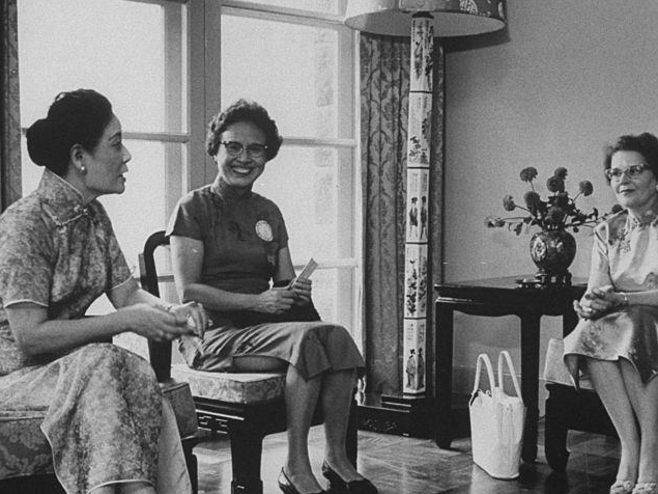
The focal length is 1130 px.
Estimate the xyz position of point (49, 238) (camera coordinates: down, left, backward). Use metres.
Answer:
(-0.02, 0.65, -2.67)

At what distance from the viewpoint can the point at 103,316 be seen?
2.59 meters

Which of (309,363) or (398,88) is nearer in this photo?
(309,363)

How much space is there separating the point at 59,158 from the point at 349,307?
2299 mm

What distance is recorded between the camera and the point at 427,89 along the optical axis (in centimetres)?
430

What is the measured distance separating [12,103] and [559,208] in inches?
72.7

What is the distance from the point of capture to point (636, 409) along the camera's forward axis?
337 centimetres

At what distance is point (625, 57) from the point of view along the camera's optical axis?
438 cm

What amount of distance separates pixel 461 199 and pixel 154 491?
275cm

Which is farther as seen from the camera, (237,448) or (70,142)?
(237,448)

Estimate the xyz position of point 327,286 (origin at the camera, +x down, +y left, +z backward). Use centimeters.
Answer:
(17, 0, -482)

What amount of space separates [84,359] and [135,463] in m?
0.25

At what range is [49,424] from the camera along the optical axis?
96.1 inches

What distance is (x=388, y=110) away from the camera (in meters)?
4.76

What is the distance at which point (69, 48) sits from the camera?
3918 mm

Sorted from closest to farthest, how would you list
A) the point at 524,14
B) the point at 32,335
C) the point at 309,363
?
the point at 32,335, the point at 309,363, the point at 524,14

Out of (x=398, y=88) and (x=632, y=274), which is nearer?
(x=632, y=274)

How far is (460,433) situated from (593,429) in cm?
88

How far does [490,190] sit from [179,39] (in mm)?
1484

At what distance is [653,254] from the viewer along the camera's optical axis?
11.6ft

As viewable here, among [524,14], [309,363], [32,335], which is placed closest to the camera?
[32,335]

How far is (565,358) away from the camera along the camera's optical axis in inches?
138

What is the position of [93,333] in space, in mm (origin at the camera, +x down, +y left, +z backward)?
(196, 531, -2594)
